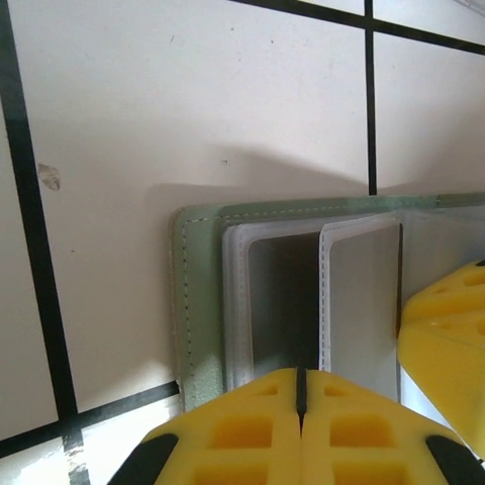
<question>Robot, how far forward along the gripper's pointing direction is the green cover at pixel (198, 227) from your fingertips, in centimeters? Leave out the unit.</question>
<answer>2.5</answer>
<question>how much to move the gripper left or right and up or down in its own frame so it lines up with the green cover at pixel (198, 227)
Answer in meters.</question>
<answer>left: 0.027 and up: 0.030</answer>
